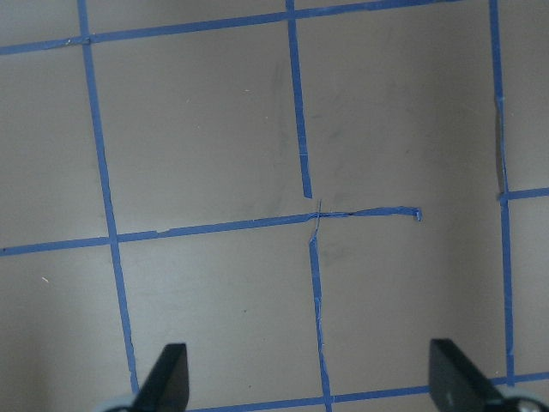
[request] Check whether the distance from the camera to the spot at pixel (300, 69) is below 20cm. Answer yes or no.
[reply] No
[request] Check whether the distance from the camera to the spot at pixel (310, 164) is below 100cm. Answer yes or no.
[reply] Yes
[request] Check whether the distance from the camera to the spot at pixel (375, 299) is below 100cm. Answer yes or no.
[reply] Yes
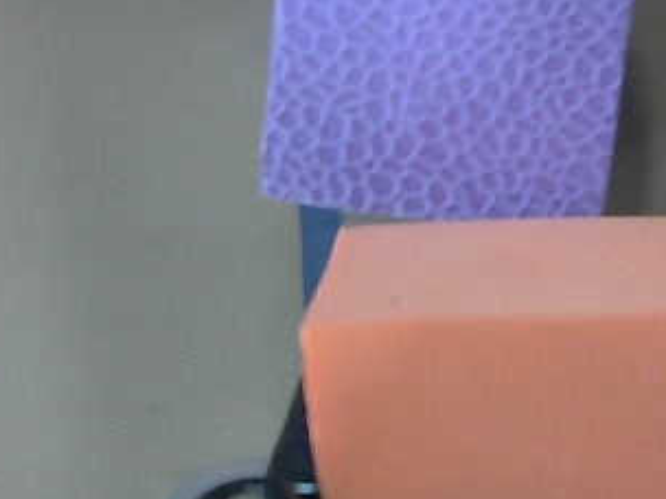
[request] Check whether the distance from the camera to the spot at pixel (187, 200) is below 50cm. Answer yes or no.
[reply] Yes
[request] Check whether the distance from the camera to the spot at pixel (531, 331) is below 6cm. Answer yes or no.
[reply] No
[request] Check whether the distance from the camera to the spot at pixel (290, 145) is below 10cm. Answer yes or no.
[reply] No
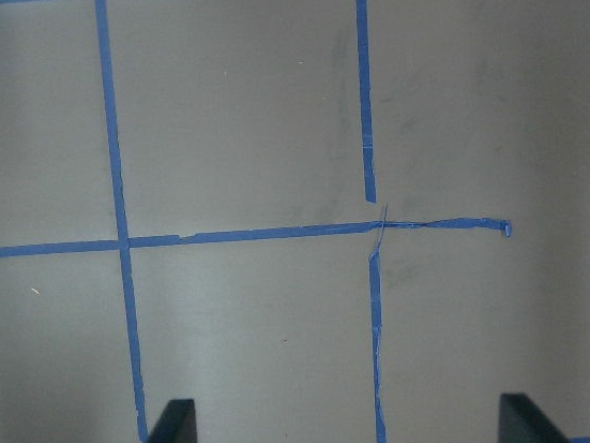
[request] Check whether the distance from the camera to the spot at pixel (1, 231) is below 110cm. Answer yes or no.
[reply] Yes
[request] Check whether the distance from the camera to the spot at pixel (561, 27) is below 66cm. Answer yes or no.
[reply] Yes
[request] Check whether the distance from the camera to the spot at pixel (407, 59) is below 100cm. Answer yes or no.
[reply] Yes
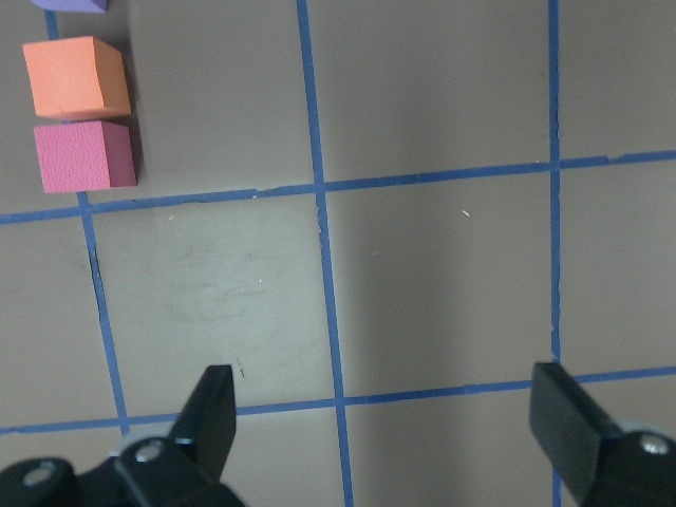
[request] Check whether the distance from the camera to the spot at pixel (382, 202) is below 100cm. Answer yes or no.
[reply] Yes
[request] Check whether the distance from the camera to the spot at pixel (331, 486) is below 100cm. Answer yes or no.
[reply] Yes
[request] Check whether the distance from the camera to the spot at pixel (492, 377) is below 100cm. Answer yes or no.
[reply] Yes
